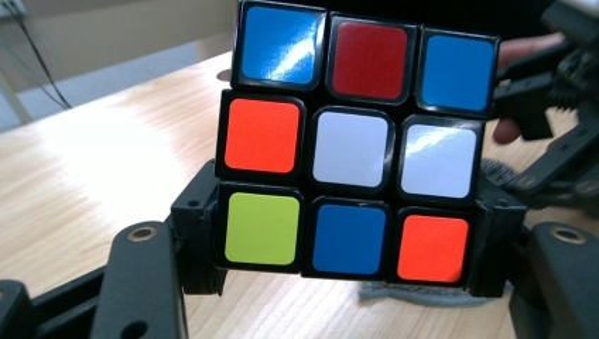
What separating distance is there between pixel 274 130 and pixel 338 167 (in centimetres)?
1.8

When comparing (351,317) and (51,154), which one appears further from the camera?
(51,154)

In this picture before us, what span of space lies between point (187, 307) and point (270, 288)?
0.166ft

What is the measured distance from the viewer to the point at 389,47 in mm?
74

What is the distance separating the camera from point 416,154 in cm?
7.7

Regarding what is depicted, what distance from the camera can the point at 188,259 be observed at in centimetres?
7.6

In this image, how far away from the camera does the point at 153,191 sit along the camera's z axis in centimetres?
26.3

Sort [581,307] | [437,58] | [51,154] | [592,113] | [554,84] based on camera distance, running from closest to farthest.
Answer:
[581,307] → [437,58] → [592,113] → [554,84] → [51,154]

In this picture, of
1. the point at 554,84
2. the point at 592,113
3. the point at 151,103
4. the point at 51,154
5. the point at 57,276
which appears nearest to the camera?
the point at 592,113

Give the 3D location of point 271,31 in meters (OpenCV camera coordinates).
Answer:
(-0.007, -0.033, 0.074)

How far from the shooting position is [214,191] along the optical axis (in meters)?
0.08

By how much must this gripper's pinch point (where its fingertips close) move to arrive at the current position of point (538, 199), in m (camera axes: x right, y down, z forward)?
(0.107, 0.007, 0.035)

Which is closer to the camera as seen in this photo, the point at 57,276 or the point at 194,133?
the point at 57,276

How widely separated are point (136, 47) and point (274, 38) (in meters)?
1.65

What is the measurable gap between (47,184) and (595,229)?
44.3 centimetres

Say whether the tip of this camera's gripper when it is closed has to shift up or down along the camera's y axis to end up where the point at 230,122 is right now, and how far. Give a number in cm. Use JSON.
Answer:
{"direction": "up", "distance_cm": 1.9}

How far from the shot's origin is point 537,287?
66 millimetres

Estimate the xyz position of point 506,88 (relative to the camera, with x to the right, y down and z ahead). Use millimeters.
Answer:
(130, -51, 191)

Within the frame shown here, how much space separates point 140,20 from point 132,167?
1428mm

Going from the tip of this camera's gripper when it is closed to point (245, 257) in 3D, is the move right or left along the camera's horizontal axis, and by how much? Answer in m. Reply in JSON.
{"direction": "left", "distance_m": 0.023}

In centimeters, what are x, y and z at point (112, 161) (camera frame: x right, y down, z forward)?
(-18.2, -0.8, 29.7)

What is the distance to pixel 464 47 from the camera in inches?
2.93

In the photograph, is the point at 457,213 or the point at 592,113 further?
the point at 592,113

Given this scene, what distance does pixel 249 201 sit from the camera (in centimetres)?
7.7

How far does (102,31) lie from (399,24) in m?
1.60

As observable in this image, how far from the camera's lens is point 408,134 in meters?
0.08

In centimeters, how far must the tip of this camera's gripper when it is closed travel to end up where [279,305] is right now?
10.2
